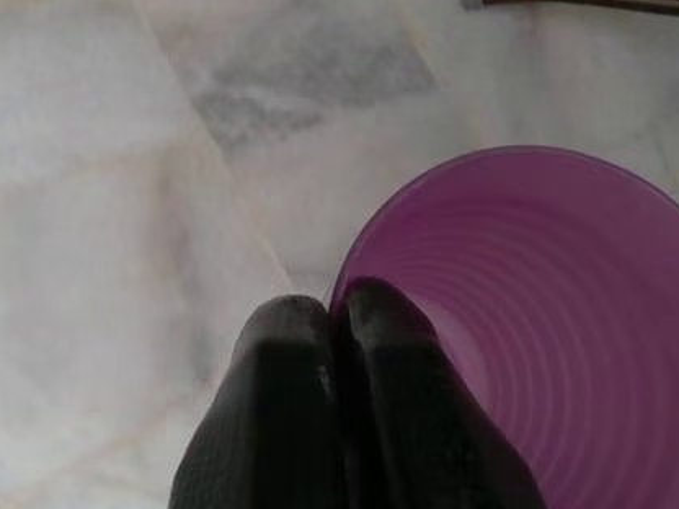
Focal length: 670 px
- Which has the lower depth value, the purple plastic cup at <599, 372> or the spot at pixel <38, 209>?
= purple plastic cup at <599, 372>
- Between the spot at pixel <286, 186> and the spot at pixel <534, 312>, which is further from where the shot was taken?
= spot at pixel <286, 186>
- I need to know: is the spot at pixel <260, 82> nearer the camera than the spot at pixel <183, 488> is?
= No
